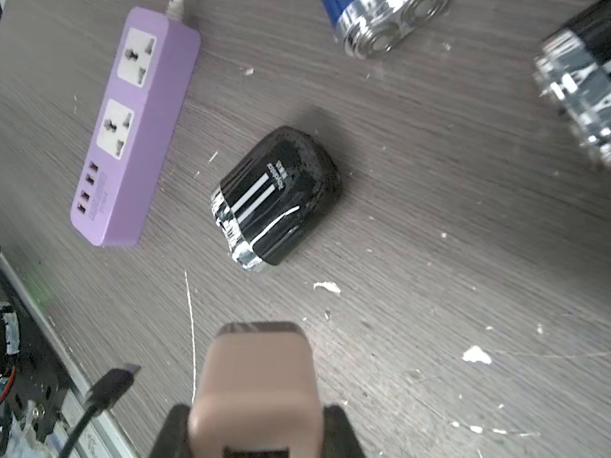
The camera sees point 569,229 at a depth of 180 mm.
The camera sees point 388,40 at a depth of 197 mm.
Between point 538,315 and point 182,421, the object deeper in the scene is point 538,315.
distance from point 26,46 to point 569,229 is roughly 508 mm
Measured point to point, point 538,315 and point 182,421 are 152 mm apart.
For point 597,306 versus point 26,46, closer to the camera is point 597,306.
